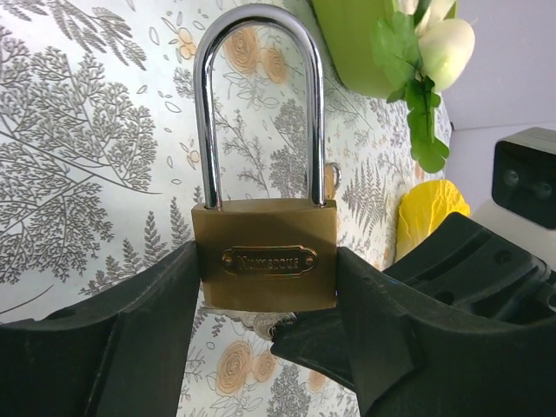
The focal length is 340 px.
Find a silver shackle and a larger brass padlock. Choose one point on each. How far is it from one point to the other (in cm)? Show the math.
Silver shackle: pixel (248, 15), depth ≈ 11.2 cm
Larger brass padlock: pixel (267, 251), depth ≈ 13.2 cm
Difference in the image plane ≈ 8.0 cm
Depth difference = 13.2 - 11.2 = 2.0 cm
Distance = sqrt(difference in the image plane^2 + depth difference^2) = sqrt(8.0^2 + 2.0^2) = 8.2 cm
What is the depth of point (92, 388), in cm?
6.3
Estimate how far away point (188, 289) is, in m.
0.13
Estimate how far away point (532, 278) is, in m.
0.15
